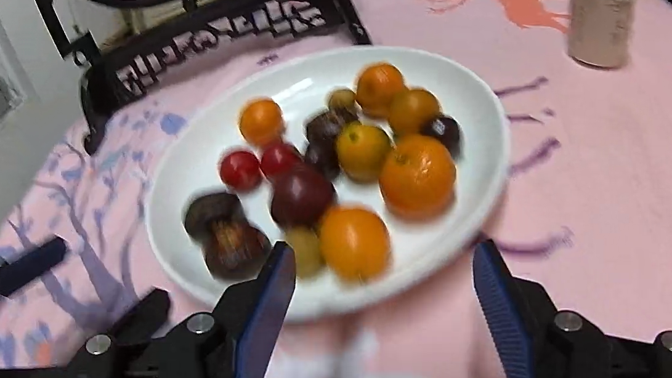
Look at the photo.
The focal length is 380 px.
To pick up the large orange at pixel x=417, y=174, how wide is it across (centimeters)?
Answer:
Around 4.2 centimeters
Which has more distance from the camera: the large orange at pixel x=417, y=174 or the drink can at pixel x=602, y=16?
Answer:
The drink can
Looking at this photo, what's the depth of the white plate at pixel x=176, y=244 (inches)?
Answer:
Around 8.4 inches
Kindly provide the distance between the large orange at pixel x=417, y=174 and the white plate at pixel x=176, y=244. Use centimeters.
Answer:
Around 16.0 centimeters
